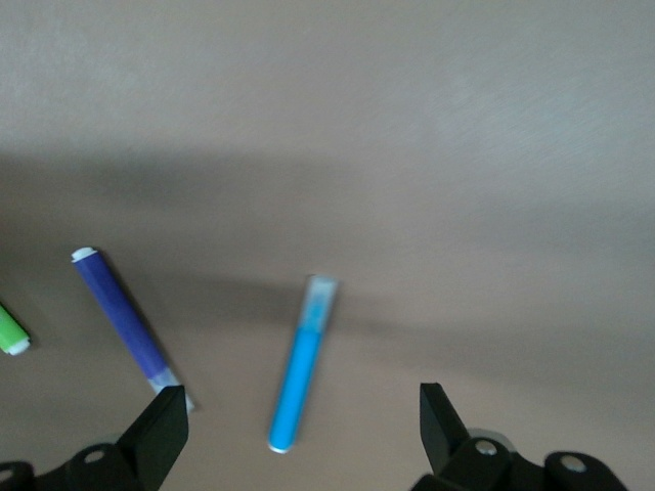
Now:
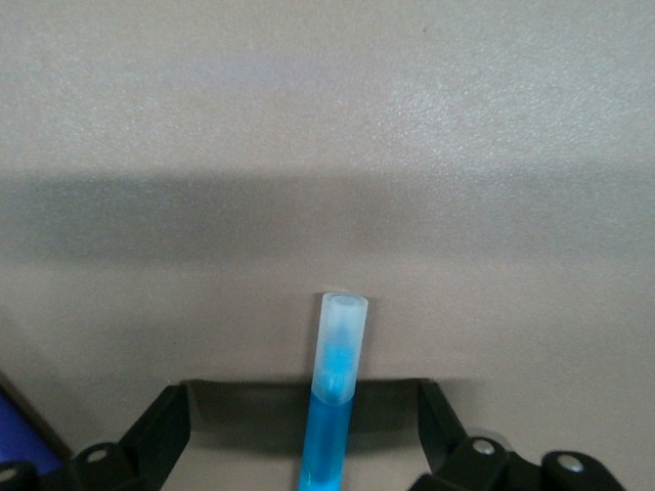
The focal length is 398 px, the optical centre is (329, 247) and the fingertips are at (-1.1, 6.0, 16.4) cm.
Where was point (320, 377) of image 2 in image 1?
[303, 319]
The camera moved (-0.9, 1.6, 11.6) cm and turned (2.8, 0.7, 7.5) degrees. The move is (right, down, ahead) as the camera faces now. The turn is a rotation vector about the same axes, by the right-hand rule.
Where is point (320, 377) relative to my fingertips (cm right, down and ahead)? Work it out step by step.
In image 1: (303, 319)
Lens distortion: small
Corrected for the turn = (303, 319) rotated by (-2.8, -0.7, -7.5) degrees = (309, 342)
Disparity in y = 342 - 377 = -35 px
Pixels from centre = 342 - 247 = 95 px
Depth = (focal length * move down - pixels from centre * move ahead) / disparity = (398 * 1.6 - 95 * 11.6) / (-35) = (636.8 - 1102) / (-35) = -465.2 / (-35) = 13.3 cm
Right of the camera = (x - centre x) * depth / focal length = (320 - 329) * 13.3 / 398 = -0.3 cm
Down from the camera = (y - centre y) * depth / focal length = (377 - 247) * 13.3 / 398 = 4.3 cm
Offset = (right, down, depth) - fingertips = (-0.3, 4.3, 13.3) - (-1.1, 6.0, 16.4) = (0.8, -1.7, -3.1) cm
If I closed now, would that point be between the fingertips? no
